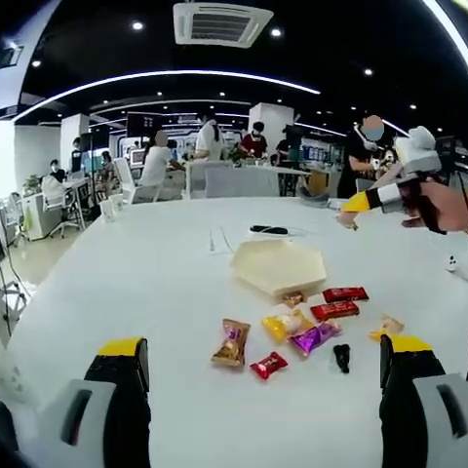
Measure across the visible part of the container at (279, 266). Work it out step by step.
Real span ~ 20.5 cm
Edge pixels: (234, 253), (322, 284)
Apparent span = sqrt((322 - 234)**2 + (284 - 253)**2) = 93 px
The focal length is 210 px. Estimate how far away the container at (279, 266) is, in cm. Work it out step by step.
Depth = focal length * real span / apparent span = 210 * 20.5 / 93 = 46.3 cm
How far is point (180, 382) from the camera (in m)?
0.200
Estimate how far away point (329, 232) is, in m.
0.721
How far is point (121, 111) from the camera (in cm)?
417.3
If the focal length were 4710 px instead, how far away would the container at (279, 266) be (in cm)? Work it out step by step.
Depth = focal length * real span / apparent span = 4710 * 20.5 / 93 = 1038.2 cm
